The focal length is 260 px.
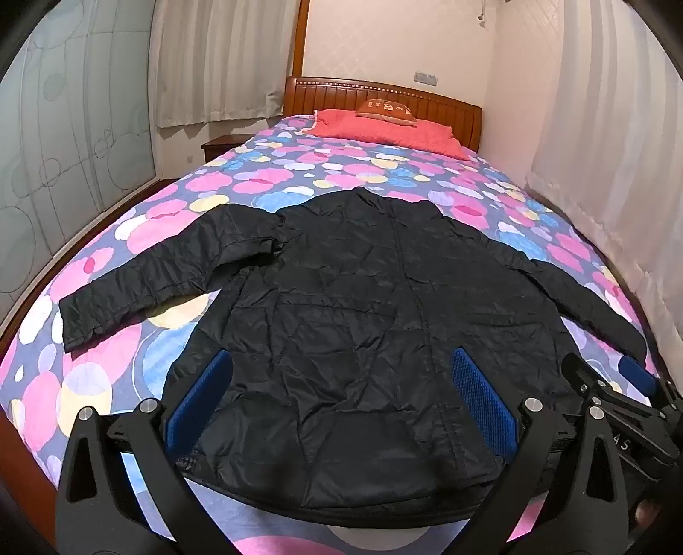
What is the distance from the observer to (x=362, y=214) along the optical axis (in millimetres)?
494

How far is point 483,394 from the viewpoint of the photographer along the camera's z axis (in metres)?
0.078

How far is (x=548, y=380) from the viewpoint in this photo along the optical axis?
23.7cm

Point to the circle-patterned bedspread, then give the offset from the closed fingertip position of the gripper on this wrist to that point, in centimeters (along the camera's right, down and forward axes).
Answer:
(265, 179), offset (-22.0, -30.7, 56.3)

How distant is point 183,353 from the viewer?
0.224 m

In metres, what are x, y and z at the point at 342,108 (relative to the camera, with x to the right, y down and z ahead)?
(0.006, -1.177, 1.579)

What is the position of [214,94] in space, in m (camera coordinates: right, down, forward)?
(-0.967, -1.358, 1.451)

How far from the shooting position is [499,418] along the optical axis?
64 millimetres

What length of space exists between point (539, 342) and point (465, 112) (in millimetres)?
1872

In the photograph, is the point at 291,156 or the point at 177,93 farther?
the point at 177,93

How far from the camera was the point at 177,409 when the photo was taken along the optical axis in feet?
0.204

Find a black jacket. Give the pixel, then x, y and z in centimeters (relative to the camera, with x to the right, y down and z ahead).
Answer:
(363, 308), at (2.5, 3.8, 30.1)

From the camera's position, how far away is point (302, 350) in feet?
0.810

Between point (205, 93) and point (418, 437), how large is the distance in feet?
7.401

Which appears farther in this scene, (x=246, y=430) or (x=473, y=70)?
(x=473, y=70)

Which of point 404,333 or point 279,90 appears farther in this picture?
point 279,90

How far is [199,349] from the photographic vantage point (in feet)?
0.758

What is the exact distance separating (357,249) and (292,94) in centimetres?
171.6

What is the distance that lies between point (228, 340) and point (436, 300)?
0.852 feet
